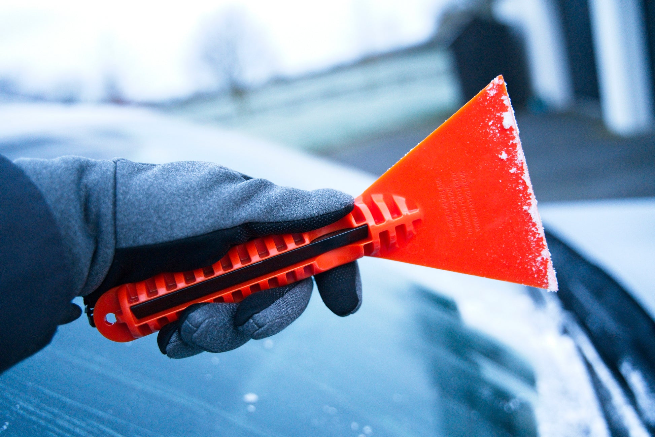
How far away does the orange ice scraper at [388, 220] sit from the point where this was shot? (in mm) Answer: About 316 mm.
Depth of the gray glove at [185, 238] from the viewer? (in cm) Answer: About 28.3 cm.
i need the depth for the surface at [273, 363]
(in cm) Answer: About 35.5 cm.
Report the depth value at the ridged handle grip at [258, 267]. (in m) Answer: About 0.300 m.
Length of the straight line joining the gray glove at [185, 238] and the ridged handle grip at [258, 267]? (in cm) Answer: About 4.0 cm.
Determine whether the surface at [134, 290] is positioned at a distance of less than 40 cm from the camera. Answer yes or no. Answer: Yes.
